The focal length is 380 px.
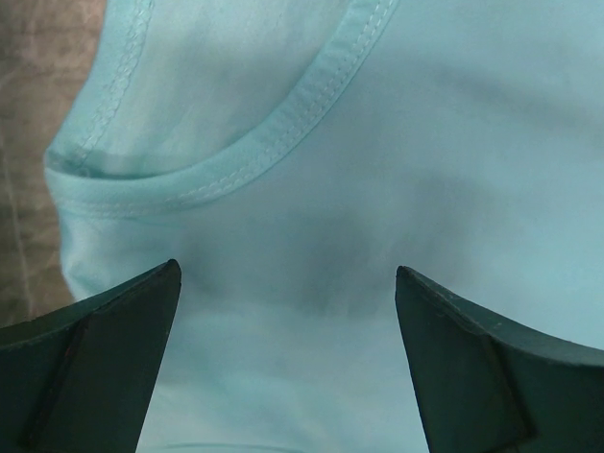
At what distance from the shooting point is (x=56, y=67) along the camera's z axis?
0.123 meters

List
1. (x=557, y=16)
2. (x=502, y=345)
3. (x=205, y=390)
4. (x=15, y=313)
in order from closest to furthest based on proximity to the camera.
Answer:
1. (x=502, y=345)
2. (x=557, y=16)
3. (x=15, y=313)
4. (x=205, y=390)

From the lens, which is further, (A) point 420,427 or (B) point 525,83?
(A) point 420,427

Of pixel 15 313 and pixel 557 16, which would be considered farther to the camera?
pixel 15 313

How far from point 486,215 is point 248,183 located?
0.104 metres

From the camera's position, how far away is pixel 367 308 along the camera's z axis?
6.97 inches

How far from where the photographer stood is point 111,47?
12.3cm

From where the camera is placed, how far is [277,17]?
0.125 m

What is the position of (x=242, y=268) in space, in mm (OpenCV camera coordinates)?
(-26, 18, 162)

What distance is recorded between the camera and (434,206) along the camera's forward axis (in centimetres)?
15.9

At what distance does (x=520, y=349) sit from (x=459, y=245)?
0.344 feet

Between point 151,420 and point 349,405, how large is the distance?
0.334 ft

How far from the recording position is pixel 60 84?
0.125 m

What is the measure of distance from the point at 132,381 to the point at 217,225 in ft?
0.215

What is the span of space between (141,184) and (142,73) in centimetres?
3.9

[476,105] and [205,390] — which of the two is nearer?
[476,105]

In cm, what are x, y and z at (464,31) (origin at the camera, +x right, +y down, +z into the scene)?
(5.8, -7.0, 13.3)

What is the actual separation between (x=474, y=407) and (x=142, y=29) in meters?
0.143

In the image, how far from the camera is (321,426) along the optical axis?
0.205 meters

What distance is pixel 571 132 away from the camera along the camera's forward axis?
0.153 metres

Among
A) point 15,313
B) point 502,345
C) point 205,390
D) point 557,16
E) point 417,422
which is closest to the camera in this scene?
point 502,345

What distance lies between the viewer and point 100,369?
0.092 meters

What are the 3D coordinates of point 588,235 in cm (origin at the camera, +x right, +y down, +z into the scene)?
(13.4, 0.4, 17.4)
